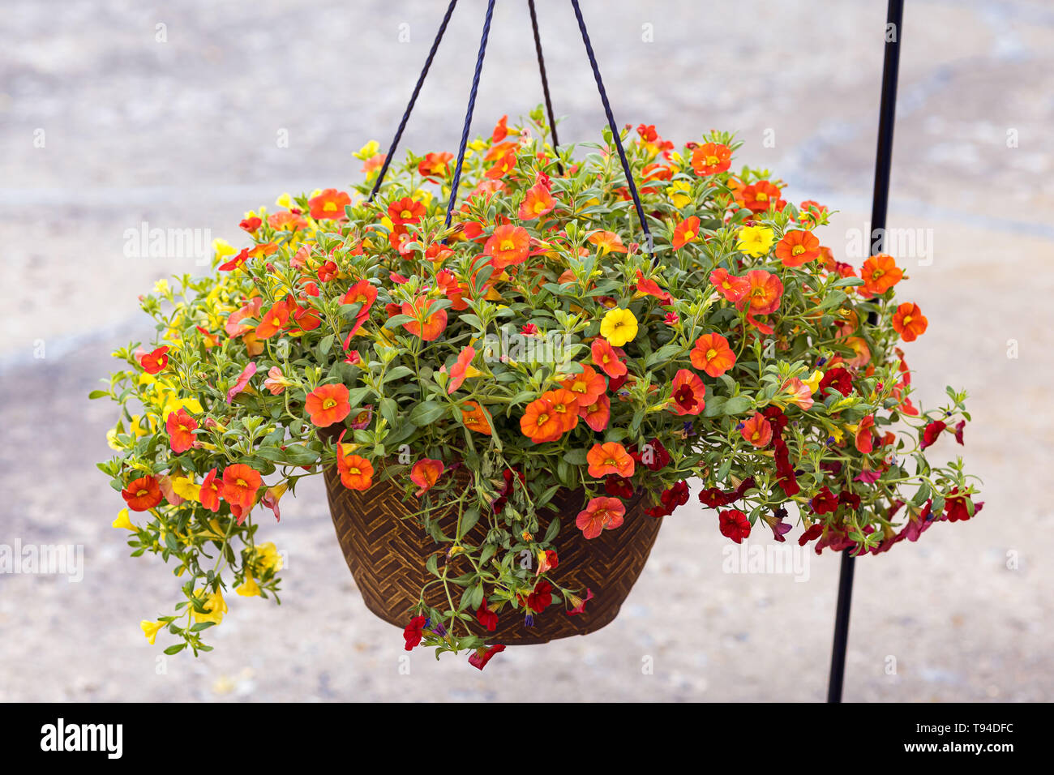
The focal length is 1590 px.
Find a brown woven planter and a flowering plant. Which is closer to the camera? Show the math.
Brown woven planter: at (408, 553), depth ~ 117.1 cm
Flowering plant: at (529, 375), depth ~ 106.2 cm
Depths: 106.2 < 117.1
Closer to the camera: flowering plant
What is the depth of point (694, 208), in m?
1.23
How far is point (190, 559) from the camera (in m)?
1.20
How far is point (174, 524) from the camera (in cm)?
117.8
